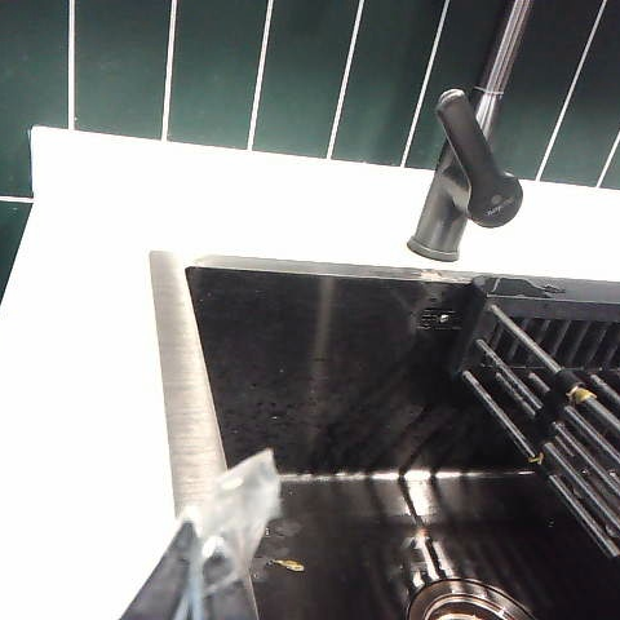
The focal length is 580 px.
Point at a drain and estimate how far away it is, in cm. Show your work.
Pixel: (450, 599)
Endpoints: (412, 599), (513, 599)
Apparent size = 513 - 412 = 101 px
True size: about 8.3 cm
Distance from the camera = focal length * true size / apparent size = 580 * 8.3 / 101 = 47.7 cm
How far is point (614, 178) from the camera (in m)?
0.630
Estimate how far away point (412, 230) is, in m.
0.582
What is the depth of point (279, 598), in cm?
43.7
